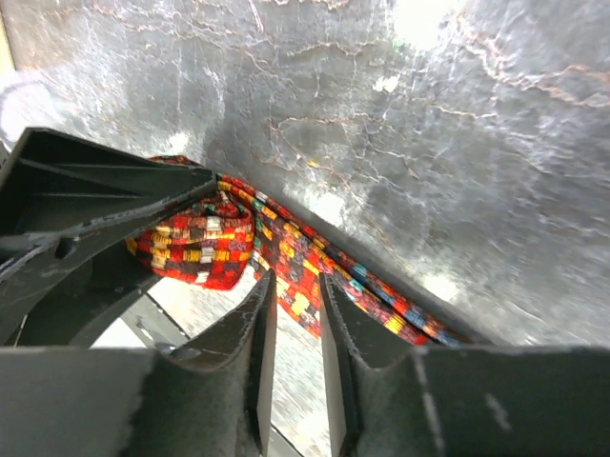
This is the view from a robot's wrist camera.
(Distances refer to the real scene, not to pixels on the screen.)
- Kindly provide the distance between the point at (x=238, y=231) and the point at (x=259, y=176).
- around 2.8 centimetres
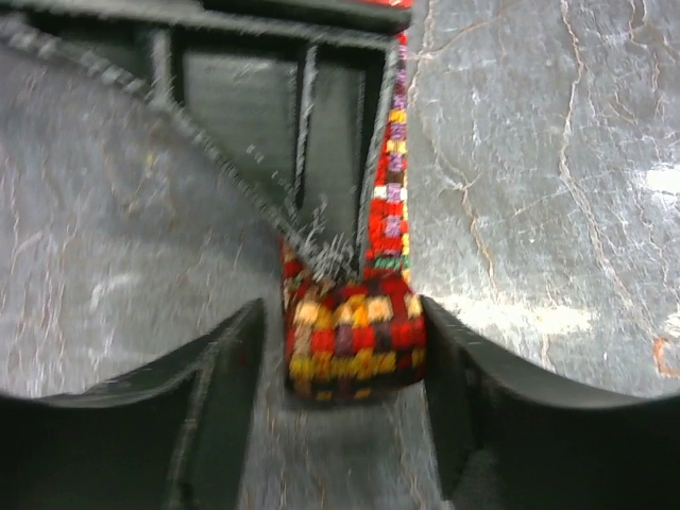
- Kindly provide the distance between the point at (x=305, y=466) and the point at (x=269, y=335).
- around 4.8 centimetres
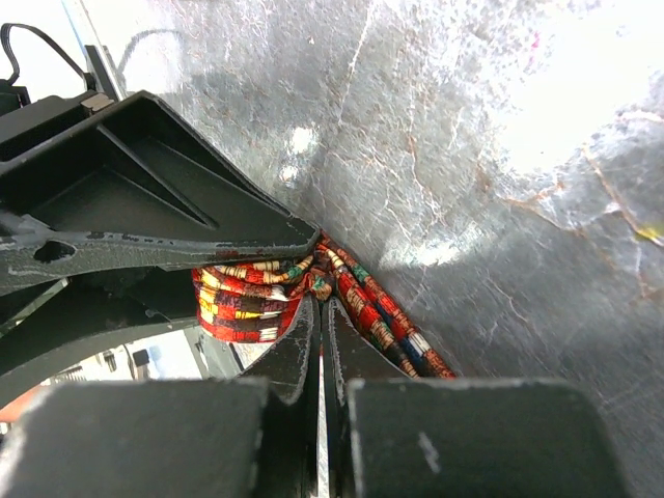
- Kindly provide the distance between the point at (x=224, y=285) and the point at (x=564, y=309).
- around 9.9 centimetres
